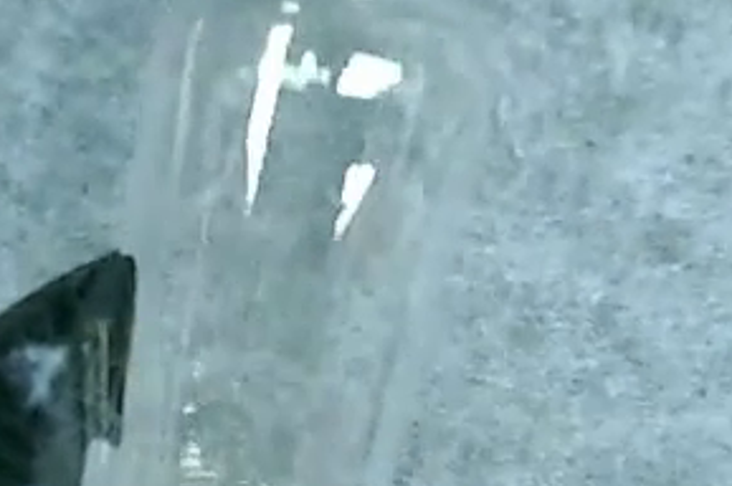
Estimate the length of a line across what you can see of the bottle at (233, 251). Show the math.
True size ≈ 4.5 cm
Edge pixels: (126, 235), (426, 281)
Size in the image = sqrt((426 - 126)^2 + (281 - 235)^2) = 304 px
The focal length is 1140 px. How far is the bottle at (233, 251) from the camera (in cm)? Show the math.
Depth = focal length * true size / size in the image = 1140 * 4.5 / 304 = 16.9 cm
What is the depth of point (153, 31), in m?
0.157
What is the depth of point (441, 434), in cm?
18.1
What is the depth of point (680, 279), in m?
0.170
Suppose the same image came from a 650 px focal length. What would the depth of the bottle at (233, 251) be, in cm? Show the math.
Depth = focal length * true size / size in the image = 650 * 4.5 / 304 = 9.6 cm
